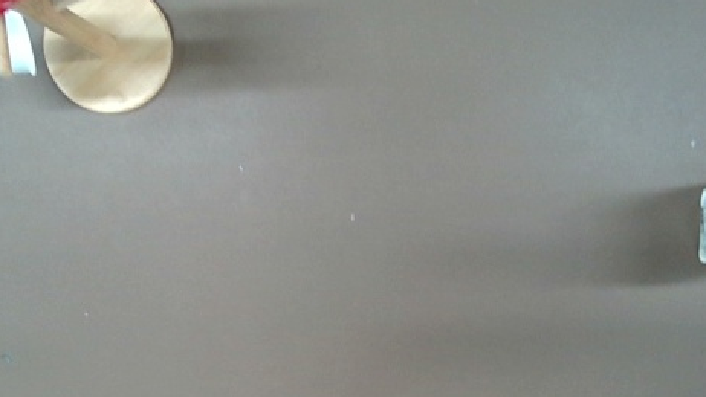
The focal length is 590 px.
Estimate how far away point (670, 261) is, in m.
0.60
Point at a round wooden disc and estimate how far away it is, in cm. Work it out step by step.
Pixel: (119, 83)
Edges: (58, 84), (165, 19)
Apparent size = √((165 - 58)² + (84 - 19)²) = 125 px
Real size ≈ 12.4 cm
Depth = focal length × real size / apparent size = 590 × 12.4 / 125 = 58.5 cm
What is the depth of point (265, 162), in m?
0.60
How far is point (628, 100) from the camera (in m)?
0.57
